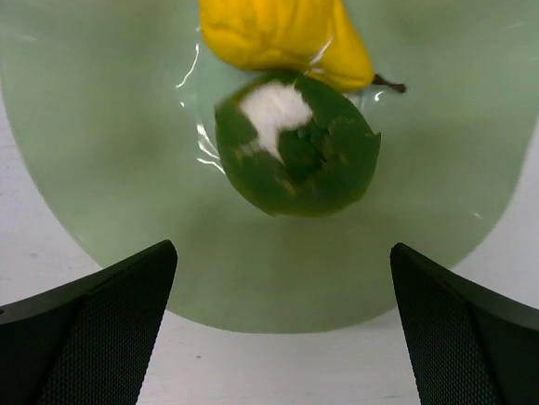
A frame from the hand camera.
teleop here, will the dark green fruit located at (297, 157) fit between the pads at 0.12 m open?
yes
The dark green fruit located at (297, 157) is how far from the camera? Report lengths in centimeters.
15.9 cm
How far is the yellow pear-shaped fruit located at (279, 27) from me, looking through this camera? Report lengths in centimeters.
14.0 cm
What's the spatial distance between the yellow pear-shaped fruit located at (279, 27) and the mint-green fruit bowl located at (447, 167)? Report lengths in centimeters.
10.0 cm
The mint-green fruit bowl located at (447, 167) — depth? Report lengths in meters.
0.175 m
